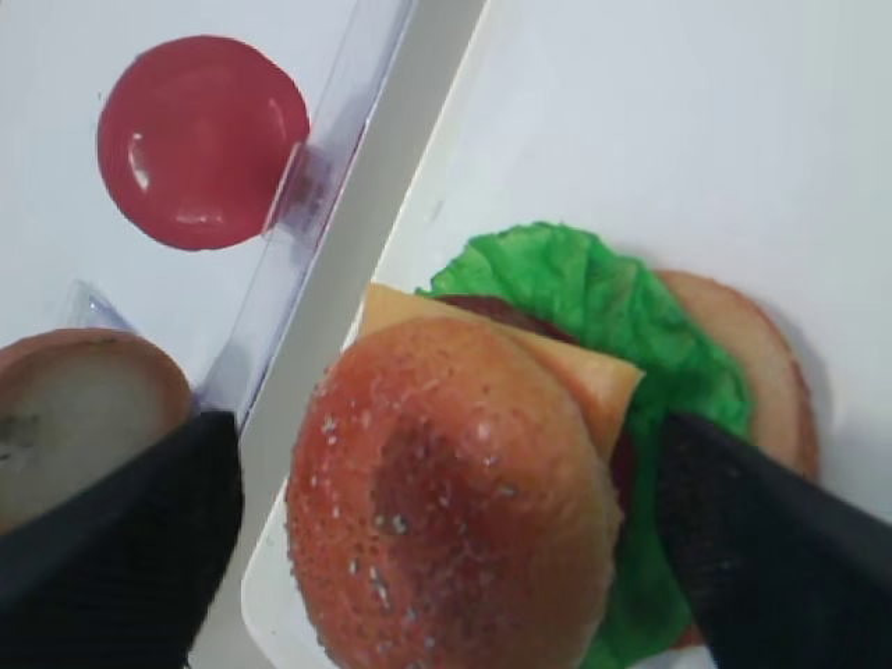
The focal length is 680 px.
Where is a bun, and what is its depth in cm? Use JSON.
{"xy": [453, 516], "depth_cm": 13.1}
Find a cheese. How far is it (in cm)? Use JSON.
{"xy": [602, 382], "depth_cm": 14.3}
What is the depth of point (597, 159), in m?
0.214
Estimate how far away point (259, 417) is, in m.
0.263
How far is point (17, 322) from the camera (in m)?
0.439
